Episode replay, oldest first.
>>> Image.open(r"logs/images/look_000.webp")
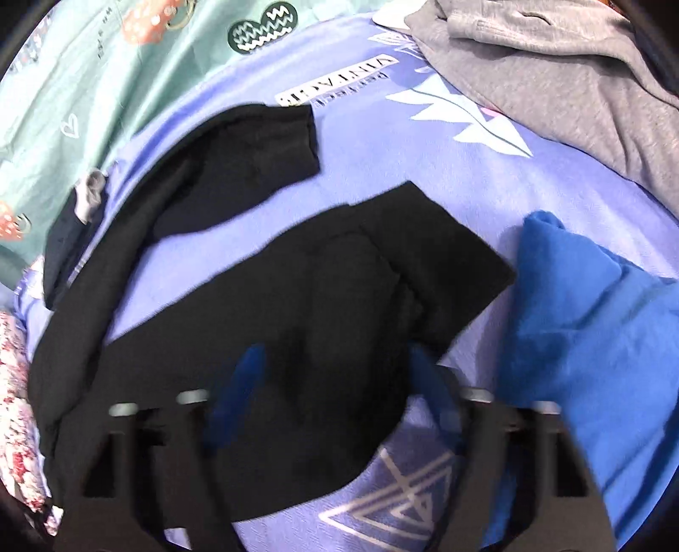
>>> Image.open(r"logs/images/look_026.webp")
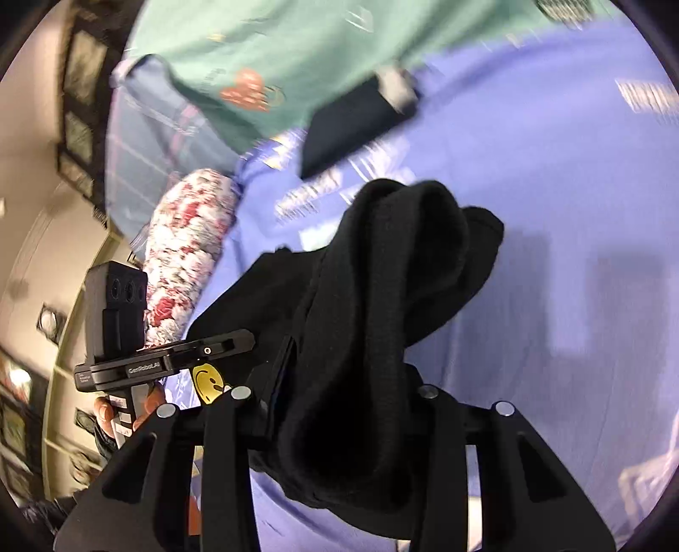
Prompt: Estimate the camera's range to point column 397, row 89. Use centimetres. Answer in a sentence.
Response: The camera is separated from point column 397, row 89 by 29.9 cm.

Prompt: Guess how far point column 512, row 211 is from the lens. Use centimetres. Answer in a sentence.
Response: The camera is separated from point column 512, row 211 by 18.6 cm.

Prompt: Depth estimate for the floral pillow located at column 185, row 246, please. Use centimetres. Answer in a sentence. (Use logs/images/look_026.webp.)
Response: The camera is separated from the floral pillow located at column 185, row 246 by 60.8 cm.

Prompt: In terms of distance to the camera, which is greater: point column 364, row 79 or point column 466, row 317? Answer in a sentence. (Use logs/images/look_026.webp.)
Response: Looking at point column 364, row 79 and point column 466, row 317, the one further back is point column 364, row 79.

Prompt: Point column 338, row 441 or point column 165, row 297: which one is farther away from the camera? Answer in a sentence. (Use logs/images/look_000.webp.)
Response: Out of point column 338, row 441 and point column 165, row 297, the one further from the camera is point column 165, row 297.

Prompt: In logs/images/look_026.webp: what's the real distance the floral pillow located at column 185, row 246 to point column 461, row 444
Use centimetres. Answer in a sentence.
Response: Point column 461, row 444 lies at a distance from the floral pillow located at column 185, row 246 of about 71.4 cm.

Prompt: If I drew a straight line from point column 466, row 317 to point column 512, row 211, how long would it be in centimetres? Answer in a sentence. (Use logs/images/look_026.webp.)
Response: distance from point column 466, row 317 to point column 512, row 211 is roughly 10.3 cm

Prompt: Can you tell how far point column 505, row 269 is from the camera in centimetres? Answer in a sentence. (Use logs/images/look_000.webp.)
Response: From the look of it, point column 505, row 269 is 11.2 cm from the camera.

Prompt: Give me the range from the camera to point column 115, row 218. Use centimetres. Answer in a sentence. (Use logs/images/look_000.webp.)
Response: The depth of point column 115, row 218 is 22.4 cm.

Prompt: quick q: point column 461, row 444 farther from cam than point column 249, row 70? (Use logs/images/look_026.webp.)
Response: No.

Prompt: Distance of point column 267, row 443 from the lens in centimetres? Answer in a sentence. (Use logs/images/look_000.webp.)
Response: The estimated depth of point column 267, row 443 from the camera is 11.4 cm.

